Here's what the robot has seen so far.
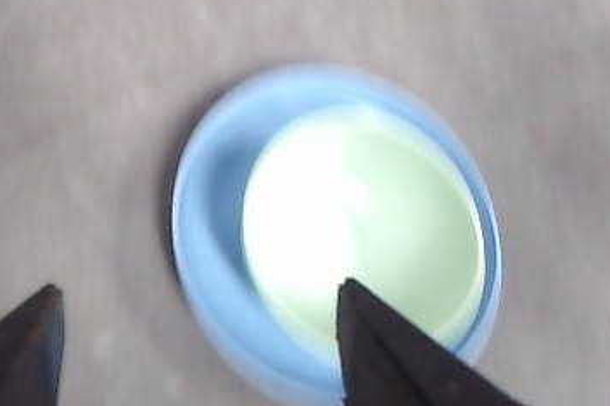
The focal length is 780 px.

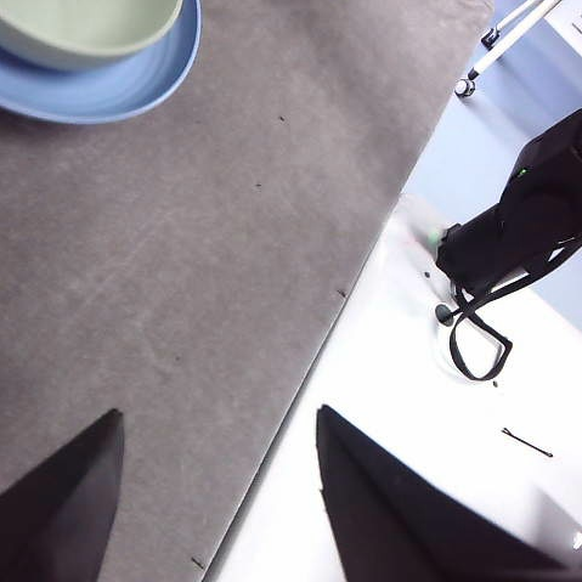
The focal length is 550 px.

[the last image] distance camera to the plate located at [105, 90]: 0.396 metres.
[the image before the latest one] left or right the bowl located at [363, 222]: Right.
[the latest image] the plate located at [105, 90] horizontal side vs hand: Left.
